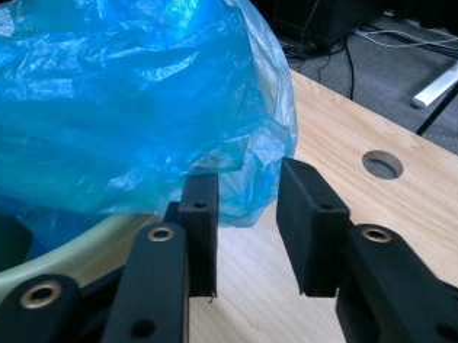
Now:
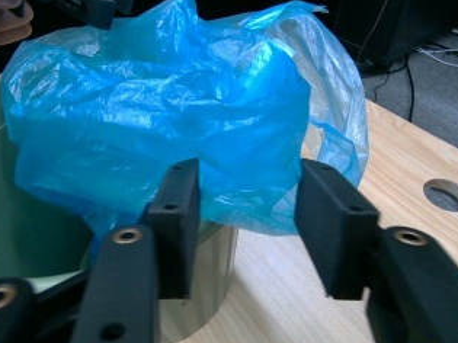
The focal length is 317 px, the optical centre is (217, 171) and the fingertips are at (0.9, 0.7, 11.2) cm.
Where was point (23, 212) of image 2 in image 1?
out of view
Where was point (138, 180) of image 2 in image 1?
[72, 175]
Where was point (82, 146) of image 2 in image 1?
out of view
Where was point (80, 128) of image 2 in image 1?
out of view
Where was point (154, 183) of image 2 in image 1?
[91, 177]
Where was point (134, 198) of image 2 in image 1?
[68, 194]
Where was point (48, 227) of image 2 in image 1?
out of view
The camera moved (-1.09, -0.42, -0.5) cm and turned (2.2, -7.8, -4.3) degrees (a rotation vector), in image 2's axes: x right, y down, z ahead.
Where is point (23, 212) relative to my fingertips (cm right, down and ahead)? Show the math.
In image 1: out of view, so can't triangulate
Depth by eye ≈ 25.4 cm
Right of the camera = (x - centre x) · depth / focal length = (23 - 217) · 25.4 / 317 = -15.5 cm
Down from the camera = (y - centre y) · depth / focal length = (212 - 171) · 25.4 / 317 = 3.3 cm
From the fingertips = (right, down, depth) - fingertips = (-15.5, 3.3, 25.4) - (0.9, 0.7, 11.2) = (-16.4, 2.6, 14.2) cm
Between the fingers? no
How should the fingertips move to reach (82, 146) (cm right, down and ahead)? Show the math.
In image 1: out of view, so can't triangulate
Depth by eye ≈ 14.9 cm
Right of the camera = (x - centre x) · depth / focal length = (82 - 217) · 14.9 / 317 = -6.3 cm
Down from the camera = (y - centre y) · depth / focal length = (146 - 171) · 14.9 / 317 = -1.2 cm
From the fingertips = (right, down, depth) - fingertips = (-6.3, -1.2, 14.9) - (0.9, 0.7, 11.2) = (-7.2, -1.9, 3.7) cm
Between the fingers? no
